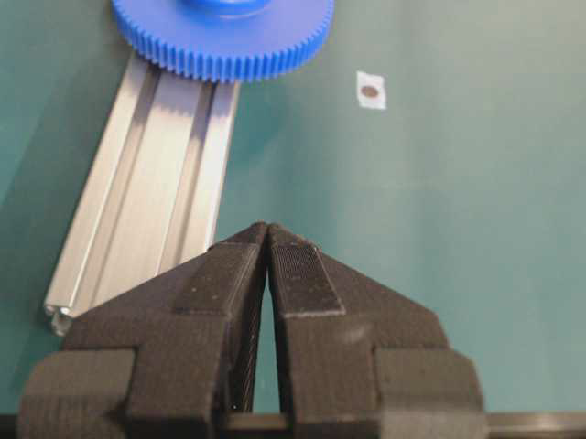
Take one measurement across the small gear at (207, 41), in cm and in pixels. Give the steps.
Physical size ≈ 11.3 cm
Opposite edges: (127, 41), (324, 41)
Apparent size = 324 − 127 = 197 px
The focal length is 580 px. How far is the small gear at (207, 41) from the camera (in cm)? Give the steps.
Distance = focal length × physical size ÷ apparent size = 580 × 11.3 ÷ 197 = 33.3 cm
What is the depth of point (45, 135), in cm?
33.3
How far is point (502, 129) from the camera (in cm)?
38.7
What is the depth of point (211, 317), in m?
0.097
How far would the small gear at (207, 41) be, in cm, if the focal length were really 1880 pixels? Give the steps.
Distance = focal length × physical size ÷ apparent size = 1880 × 11.3 ÷ 197 = 107.8 cm
